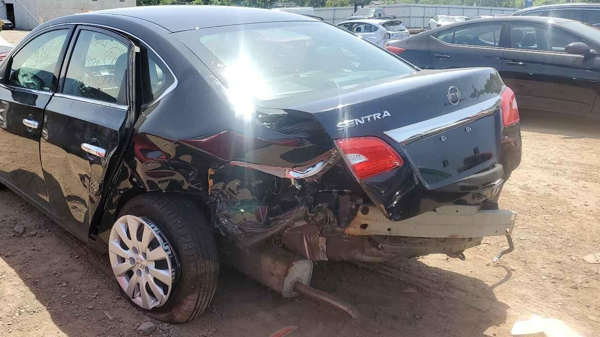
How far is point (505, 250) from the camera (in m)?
3.06
